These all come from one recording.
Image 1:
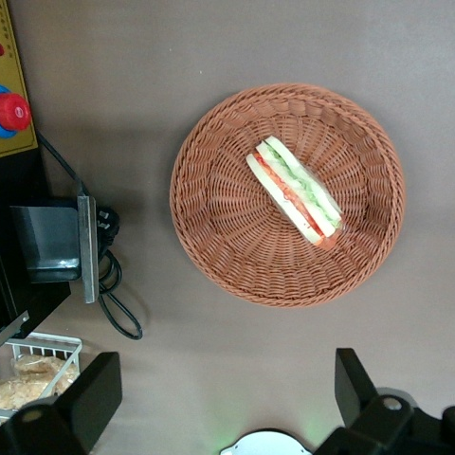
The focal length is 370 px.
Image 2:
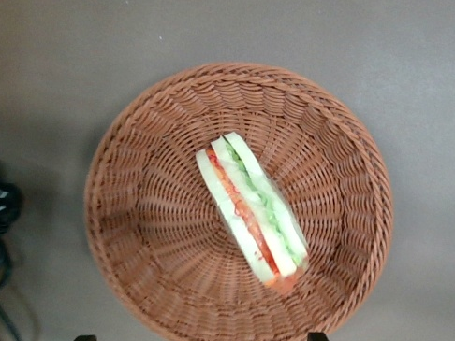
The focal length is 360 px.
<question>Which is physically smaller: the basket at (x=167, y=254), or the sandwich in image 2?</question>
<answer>sandwich</answer>
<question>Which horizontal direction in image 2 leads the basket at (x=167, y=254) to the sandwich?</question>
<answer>right</answer>
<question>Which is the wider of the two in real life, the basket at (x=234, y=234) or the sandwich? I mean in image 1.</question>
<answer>basket</answer>
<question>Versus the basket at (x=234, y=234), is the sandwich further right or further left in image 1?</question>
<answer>right</answer>
